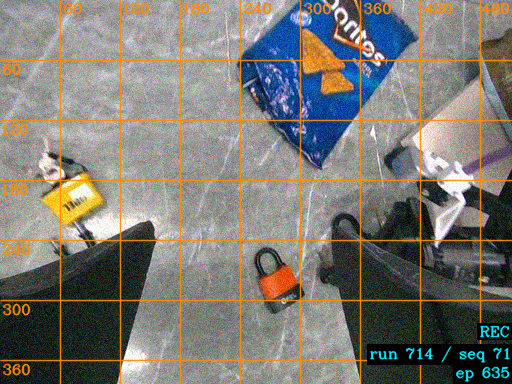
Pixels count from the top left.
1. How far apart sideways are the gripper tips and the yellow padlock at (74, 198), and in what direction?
Left by 173 mm
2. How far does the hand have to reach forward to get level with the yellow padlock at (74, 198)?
107 mm
